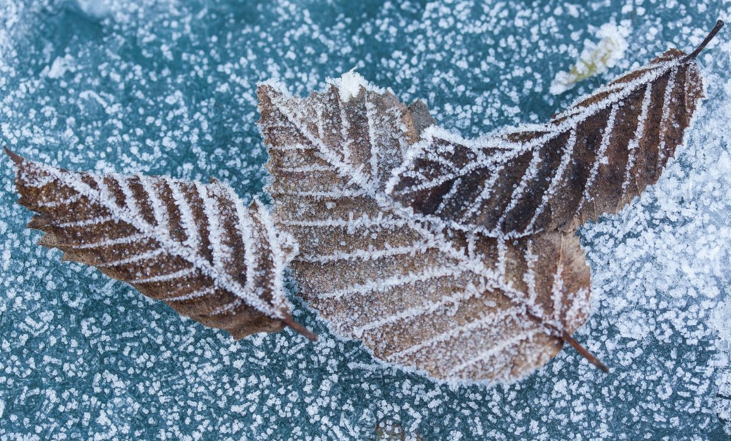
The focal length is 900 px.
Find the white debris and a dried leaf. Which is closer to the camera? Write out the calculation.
White debris: at (595, 56), depth: about 18.4 cm
Dried leaf: at (404, 251), depth: about 16.2 cm
Compare the depths: 16.2 < 18.4
Closer: dried leaf
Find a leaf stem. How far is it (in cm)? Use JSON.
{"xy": [584, 351], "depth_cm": 15.7}
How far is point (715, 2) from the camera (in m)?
0.186
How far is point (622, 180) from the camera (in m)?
0.165
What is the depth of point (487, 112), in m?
0.184
